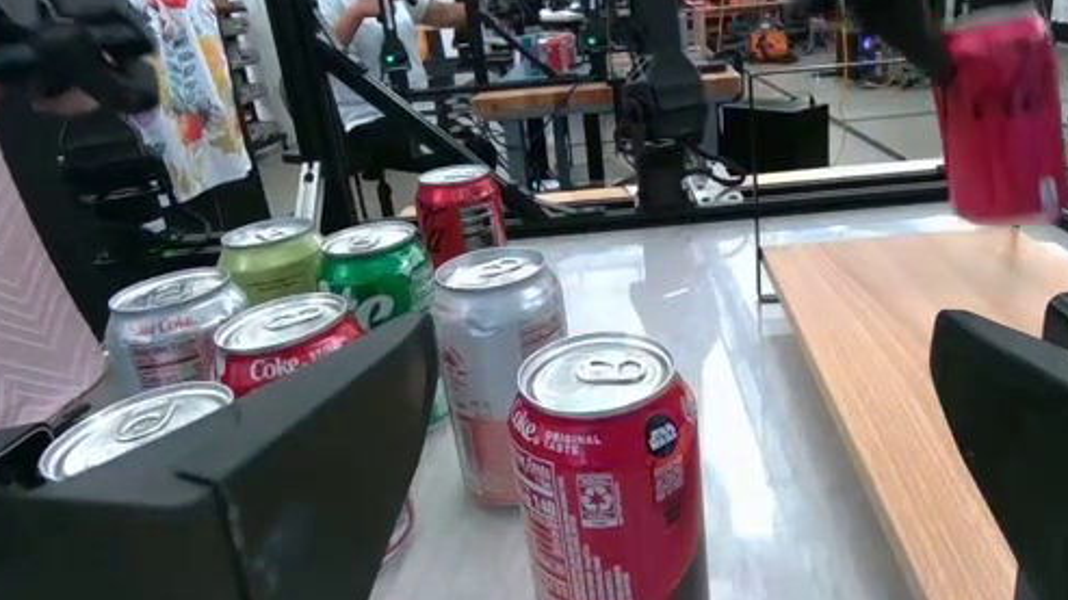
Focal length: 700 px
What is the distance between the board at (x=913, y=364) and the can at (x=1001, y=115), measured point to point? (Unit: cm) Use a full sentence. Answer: Taking depth into account, the board and the can are 15.7 centimeters apart.
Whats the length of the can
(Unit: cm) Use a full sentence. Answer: From one end to the other, the can is roughly 12.9 centimeters.
